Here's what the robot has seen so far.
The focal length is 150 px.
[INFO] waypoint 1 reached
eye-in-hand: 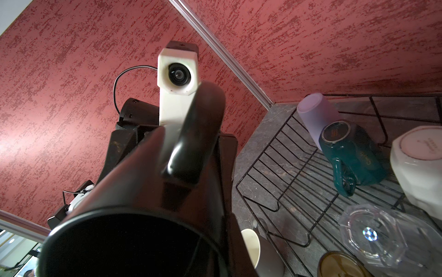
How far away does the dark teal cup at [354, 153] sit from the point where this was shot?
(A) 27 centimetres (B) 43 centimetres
(A)
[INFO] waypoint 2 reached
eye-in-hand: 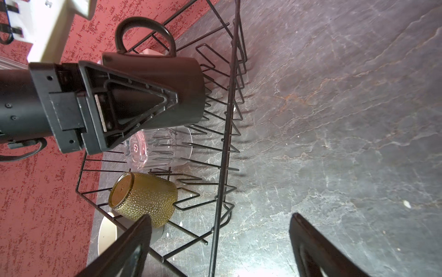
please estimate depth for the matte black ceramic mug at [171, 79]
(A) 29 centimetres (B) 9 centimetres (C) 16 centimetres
(C)
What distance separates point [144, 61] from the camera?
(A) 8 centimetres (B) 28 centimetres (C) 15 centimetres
(C)
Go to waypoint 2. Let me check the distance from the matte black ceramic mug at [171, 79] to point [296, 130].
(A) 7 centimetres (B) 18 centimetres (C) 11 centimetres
(B)
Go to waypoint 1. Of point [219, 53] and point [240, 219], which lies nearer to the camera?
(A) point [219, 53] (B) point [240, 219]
(B)
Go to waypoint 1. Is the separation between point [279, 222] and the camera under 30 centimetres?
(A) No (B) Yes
(A)
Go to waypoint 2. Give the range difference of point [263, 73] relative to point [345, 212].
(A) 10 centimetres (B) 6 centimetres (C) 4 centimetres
(A)
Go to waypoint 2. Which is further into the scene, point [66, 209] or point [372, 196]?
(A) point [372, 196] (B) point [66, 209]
(B)
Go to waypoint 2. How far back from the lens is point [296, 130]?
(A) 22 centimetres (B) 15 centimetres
(A)
